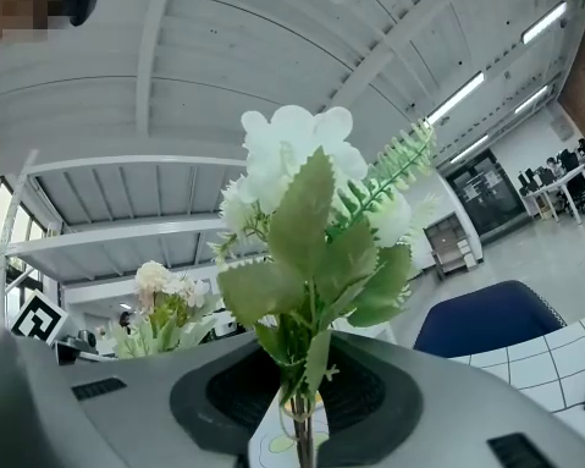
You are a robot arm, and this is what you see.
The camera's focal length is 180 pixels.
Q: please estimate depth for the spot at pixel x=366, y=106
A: 2.21 meters.
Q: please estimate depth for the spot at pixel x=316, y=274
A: 0.09 meters.
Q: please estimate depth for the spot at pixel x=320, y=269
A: 0.08 meters.
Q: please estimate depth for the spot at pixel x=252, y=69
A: 1.40 meters.
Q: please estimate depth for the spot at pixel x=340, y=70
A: 1.63 meters.
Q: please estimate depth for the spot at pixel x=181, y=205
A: 1.31 meters.
